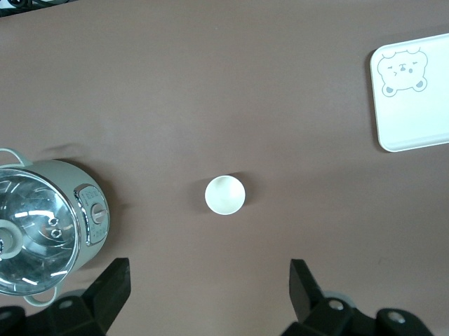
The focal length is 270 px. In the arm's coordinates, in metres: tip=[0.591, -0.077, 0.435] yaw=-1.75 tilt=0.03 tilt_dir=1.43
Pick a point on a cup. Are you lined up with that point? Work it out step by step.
Cup: at (225, 192)
Where the gripper would land: (227, 184)
Offset right in the picture ≈ -0.005 m
Offset up in the picture ≈ -0.018 m
Picture right, in the arm's axes = (cos(yaw), sin(yaw)) = (cos(-1.75), sin(-1.75)) = (-0.178, -0.984)
Picture up, in the arm's axes = (-sin(yaw), cos(yaw)) = (0.984, -0.178)
Move = offset right · picture right + offset up · picture up = -0.005 · (-0.178, -0.984) + (-0.018) · (0.984, -0.178) = (-0.017, 0.008) m
New position = tip + move = (0.591, -0.077) + (-0.017, 0.008) = (0.574, -0.069) m
Length of the move = √((-0.017)² + 0.008²) = 0.019 m
Lined up (within 0.02 m)? 0.019 < 0.02, so yes
